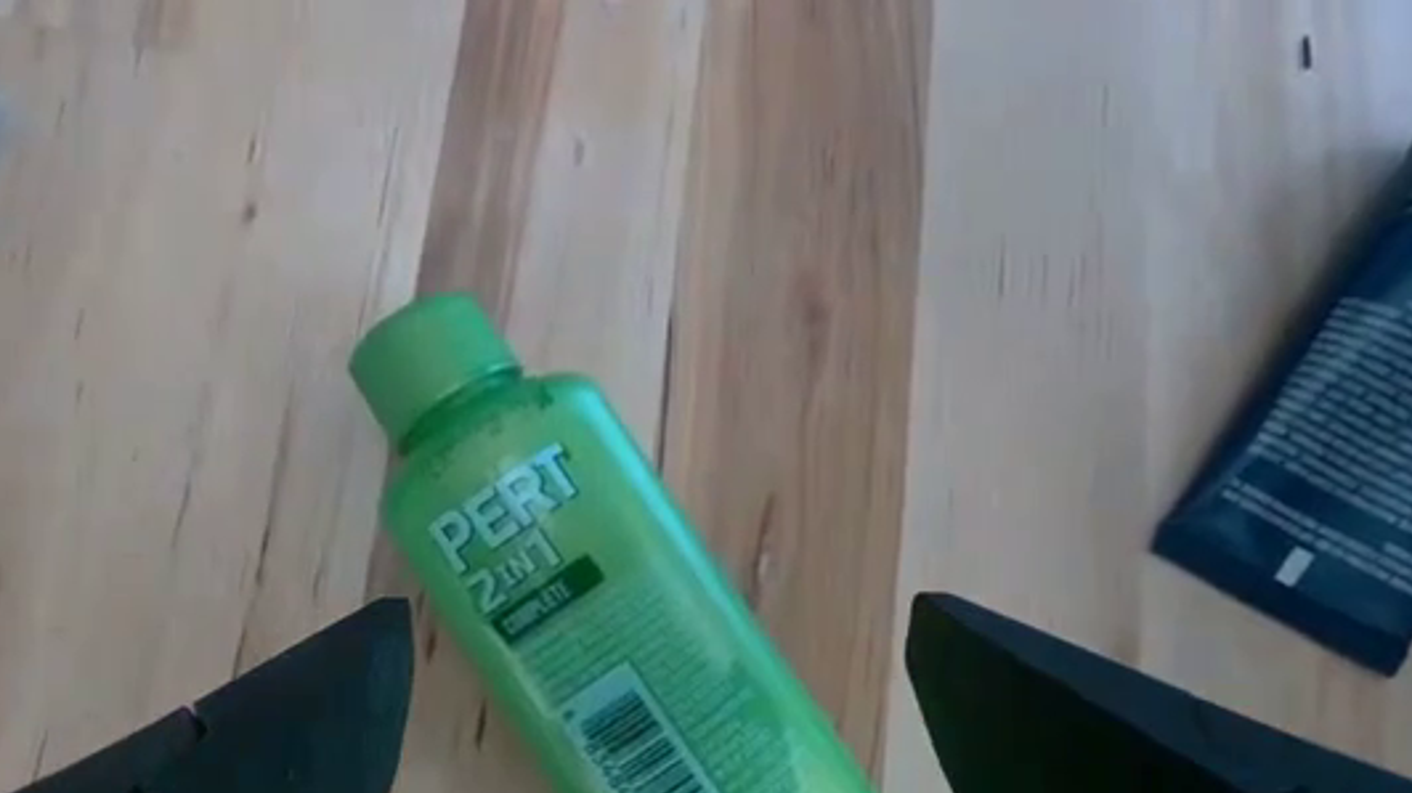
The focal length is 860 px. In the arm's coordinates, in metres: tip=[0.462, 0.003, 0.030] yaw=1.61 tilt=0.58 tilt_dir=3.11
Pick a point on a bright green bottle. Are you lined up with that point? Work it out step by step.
Bright green bottle: pixel (593, 661)
Spot straight below the gripper: (675, 623)
Error right in the image ≈ -0.010 m
Error up in the image ≈ -0.006 m
Image right, in the arm's axes = (cos(yaw), sin(yaw)) = (cos(1.61), sin(1.61)) = (-0.039, 0.999)
Image up, in the arm's axes = (-sin(yaw), cos(yaw)) = (-0.999, -0.039)
Move = error right × image right + error up × image up = -0.010 × (-0.039, 0.999) + (-0.006) × (-0.999, -0.039) = (0.006, -0.010) m
New position = tip + move = (0.462, 0.003) + (0.006, -0.010) = (0.468, -0.007) m
Length of the move = √(0.006² + (-0.010)²) = 0.012 m
Lined up (within 0.02 m)? 0.012 < 0.02, so yes
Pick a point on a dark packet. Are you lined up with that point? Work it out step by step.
Dark packet: pixel (1323, 452)
Spot straight below the gripper: (675, 623)
Error right in the image ≈ 0.110 m
Error up in the image ≈ 0.029 m
Image right, in the arm's axes = (cos(yaw), sin(yaw)) = (cos(1.61), sin(1.61)) = (-0.039, 0.999)
Image up, in the arm's axes = (-sin(yaw), cos(yaw)) = (-0.999, -0.039)
Move = error right × image right + error up × image up = 0.110 × (-0.039, 0.999) + 0.029 × (-0.999, -0.039) = (-0.033, 0.109) m
New position = tip + move = (0.462, 0.003) + (-0.033, 0.109) = (0.429, 0.112) m
Length of the move = √((-0.033)² + 0.109²) = 0.114 m
Lined up (within 0.02 m)? 0.114 ≥ 0.02, so no
